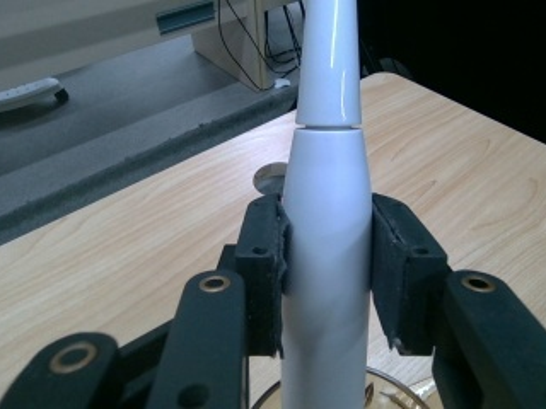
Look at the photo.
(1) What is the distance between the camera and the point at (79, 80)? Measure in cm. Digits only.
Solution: 178.6
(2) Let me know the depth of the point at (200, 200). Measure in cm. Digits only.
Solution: 34.6
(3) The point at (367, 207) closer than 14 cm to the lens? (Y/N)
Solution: Y
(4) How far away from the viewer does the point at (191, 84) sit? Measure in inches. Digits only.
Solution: 67.4
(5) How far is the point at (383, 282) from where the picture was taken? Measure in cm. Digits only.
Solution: 8.8
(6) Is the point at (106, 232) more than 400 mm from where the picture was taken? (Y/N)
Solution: N
